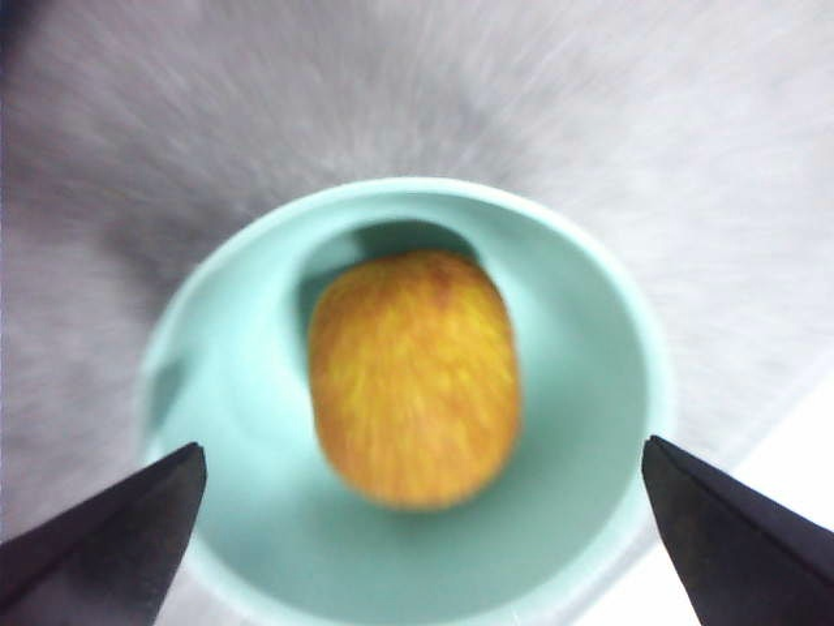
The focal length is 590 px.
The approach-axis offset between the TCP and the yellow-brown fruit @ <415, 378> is 2.6 cm.
